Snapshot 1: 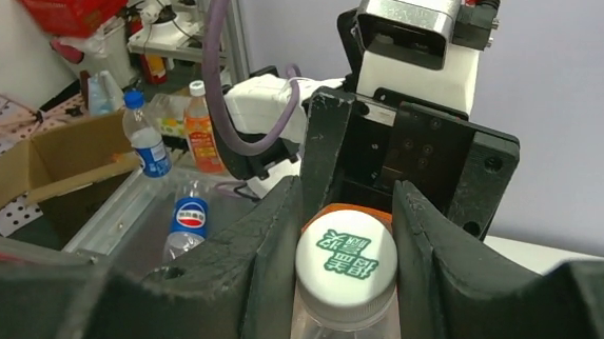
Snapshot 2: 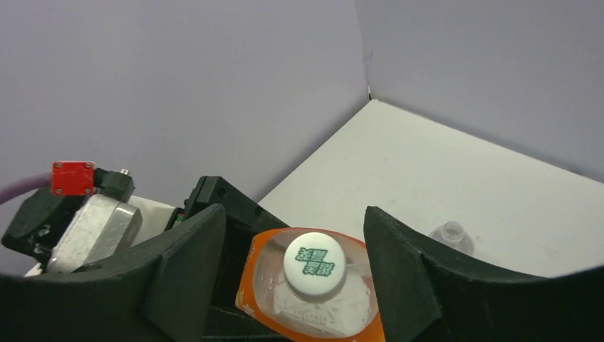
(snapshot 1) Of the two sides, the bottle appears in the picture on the left.
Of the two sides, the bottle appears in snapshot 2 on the right.
